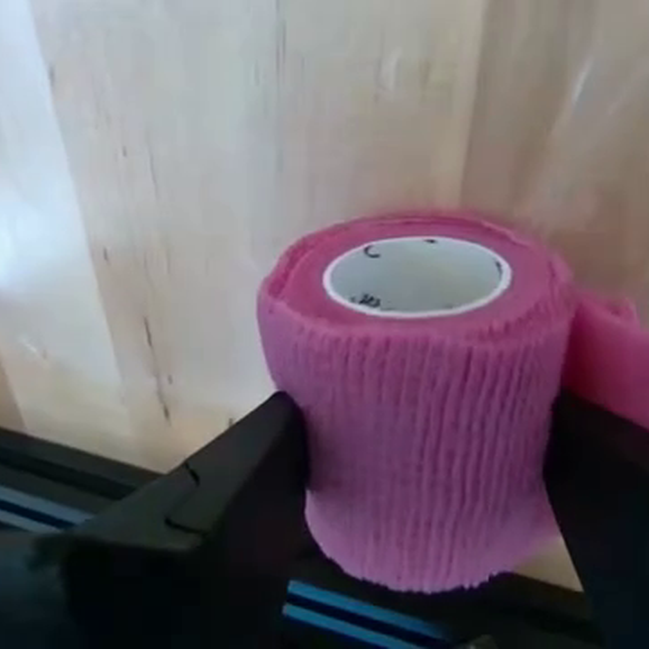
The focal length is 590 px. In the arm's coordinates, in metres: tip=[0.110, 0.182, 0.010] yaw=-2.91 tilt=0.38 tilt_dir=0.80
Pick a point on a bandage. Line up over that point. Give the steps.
Bandage: pixel (417, 424)
Spot straight below the gripper: (426, 421)
Error right in the picture ~ 0.002 m
Error up in the picture ~ 0.015 m
Picture right, in the arm's axes = (cos(yaw), sin(yaw)) = (cos(-2.91), sin(-2.91)) = (-0.973, -0.230)
Picture up, in the arm's axes = (-sin(yaw), cos(yaw)) = (0.230, -0.973)
Move = error right * picture right + error up * picture up = 0.002 * (-0.973, -0.230) + 0.015 * (0.230, -0.973) = (0.002, -0.015) m
Target = tip + move = (0.110, 0.182) + (0.002, -0.015) = (0.112, 0.167) m
Distance to move = sqrt(0.002**2 + (-0.015)**2) = 0.015 m
Lined up before moving (within 0.02 m)? 0.015 < 0.02, so yes
